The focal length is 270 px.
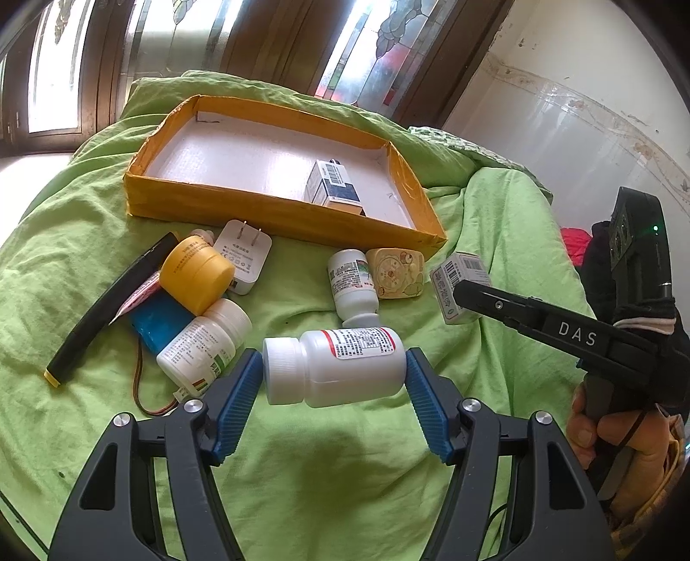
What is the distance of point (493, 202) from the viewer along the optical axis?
0.37 m

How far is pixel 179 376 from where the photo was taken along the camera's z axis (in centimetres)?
11.2

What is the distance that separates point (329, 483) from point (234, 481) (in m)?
0.05

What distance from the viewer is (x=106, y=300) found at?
0.12 m

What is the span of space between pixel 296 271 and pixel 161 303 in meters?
0.11

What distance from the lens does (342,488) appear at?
0.12 meters

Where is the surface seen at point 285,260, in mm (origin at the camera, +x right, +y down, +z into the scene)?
(-38, -18, 215)

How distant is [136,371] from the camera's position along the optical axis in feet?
0.39

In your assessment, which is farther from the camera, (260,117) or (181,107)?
(260,117)

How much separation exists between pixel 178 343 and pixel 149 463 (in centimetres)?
7.4

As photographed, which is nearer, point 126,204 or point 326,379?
point 326,379

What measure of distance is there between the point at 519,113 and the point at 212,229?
1.16m

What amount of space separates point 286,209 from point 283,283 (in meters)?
0.06

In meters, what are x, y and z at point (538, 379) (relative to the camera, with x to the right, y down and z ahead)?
(0.188, 0.087, 0.175)

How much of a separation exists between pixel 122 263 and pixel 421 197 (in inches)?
12.75

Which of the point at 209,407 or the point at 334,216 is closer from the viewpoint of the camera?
the point at 209,407

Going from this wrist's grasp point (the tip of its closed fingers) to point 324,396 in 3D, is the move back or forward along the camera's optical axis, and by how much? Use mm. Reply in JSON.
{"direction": "back", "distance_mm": 33}

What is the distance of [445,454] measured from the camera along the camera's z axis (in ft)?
0.20

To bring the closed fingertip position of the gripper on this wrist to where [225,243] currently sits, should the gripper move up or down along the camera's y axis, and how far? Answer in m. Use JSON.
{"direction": "up", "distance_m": 0.064}

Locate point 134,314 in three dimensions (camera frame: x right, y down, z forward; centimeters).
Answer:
(-12.1, 1.9, 12.9)

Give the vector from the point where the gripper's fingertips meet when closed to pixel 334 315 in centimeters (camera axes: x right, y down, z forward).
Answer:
(0.2, -1.0, 7.4)

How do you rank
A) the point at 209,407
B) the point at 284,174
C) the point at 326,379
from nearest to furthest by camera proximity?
the point at 209,407 < the point at 326,379 < the point at 284,174

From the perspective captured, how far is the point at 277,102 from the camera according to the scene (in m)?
0.34

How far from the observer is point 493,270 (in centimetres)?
30.2

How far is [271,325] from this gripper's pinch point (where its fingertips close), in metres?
0.06

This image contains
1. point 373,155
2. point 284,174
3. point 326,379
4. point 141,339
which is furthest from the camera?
point 373,155

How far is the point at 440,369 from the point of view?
205 mm
